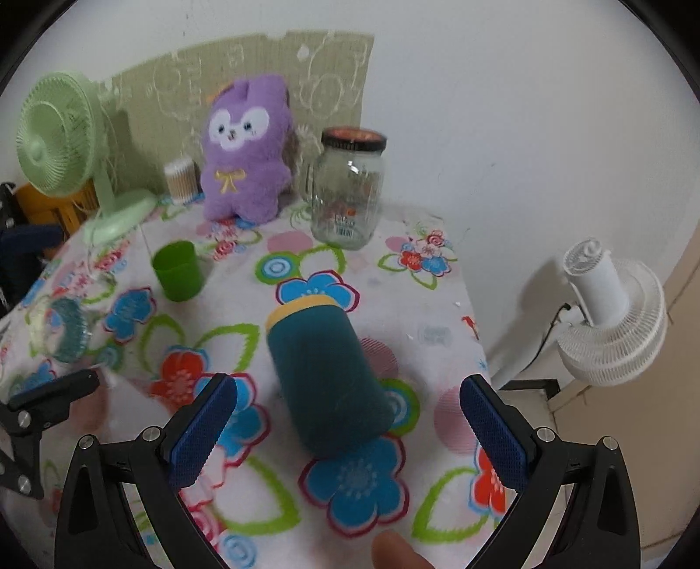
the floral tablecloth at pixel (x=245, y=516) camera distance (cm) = 13
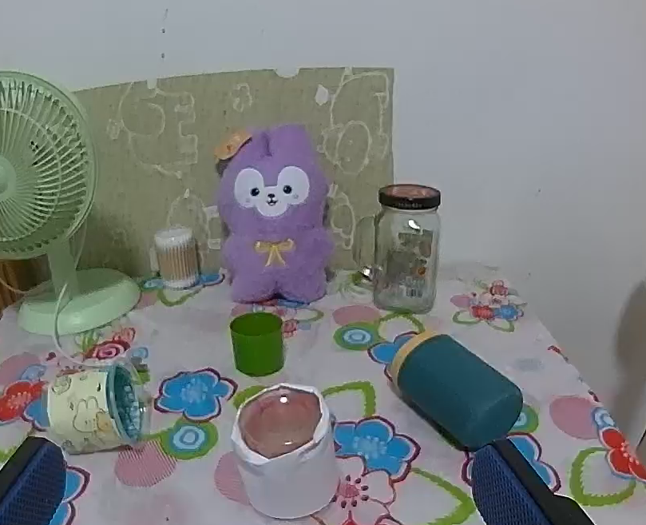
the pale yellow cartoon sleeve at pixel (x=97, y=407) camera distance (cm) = 33
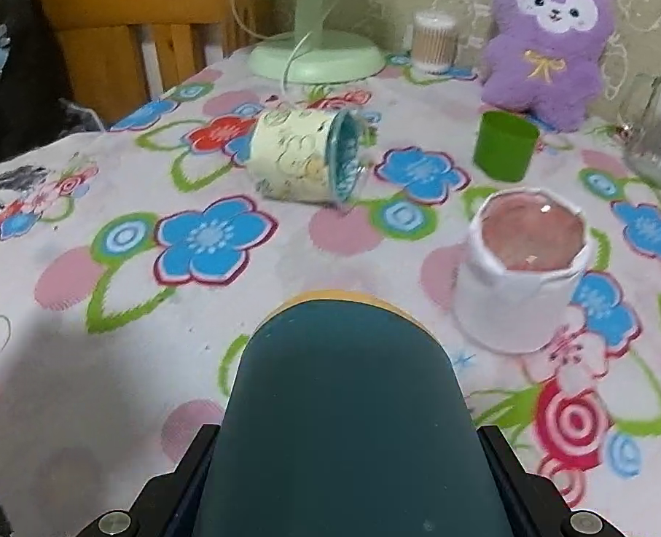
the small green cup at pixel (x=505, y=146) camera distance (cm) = 34
